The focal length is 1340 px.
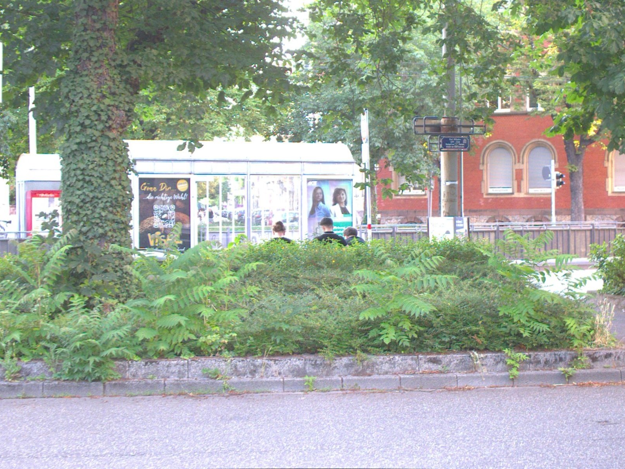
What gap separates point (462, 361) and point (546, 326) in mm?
860

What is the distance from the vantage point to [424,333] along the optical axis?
1200 centimetres

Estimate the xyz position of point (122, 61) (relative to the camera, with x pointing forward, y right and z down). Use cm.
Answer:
(1372, -195, -176)

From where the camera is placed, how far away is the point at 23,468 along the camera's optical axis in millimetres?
7944

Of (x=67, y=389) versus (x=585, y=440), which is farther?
(x=67, y=389)

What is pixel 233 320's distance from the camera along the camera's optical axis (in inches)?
467

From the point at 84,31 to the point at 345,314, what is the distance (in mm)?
4035

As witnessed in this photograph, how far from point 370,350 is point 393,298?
154 cm

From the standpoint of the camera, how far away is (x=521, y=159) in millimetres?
66736

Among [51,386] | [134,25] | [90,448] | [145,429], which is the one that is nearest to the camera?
[90,448]

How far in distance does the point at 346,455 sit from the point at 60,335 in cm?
406

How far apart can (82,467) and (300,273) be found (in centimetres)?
766

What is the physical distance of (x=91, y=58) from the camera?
13.7m

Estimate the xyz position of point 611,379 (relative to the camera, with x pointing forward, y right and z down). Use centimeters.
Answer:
(1182, 264, 127)

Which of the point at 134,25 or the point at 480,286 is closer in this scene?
the point at 480,286

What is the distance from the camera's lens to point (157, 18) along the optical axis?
14614 mm

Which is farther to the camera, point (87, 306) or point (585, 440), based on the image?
point (87, 306)

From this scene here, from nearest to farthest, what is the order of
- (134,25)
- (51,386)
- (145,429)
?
(145,429)
(51,386)
(134,25)

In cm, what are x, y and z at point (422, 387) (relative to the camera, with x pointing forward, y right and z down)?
(1153, 95, 131)

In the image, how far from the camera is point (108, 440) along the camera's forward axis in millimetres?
9032

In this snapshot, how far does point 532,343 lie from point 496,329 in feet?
1.18

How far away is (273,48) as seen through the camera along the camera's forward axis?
51.8 feet

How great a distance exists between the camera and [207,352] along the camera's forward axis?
39.3 ft
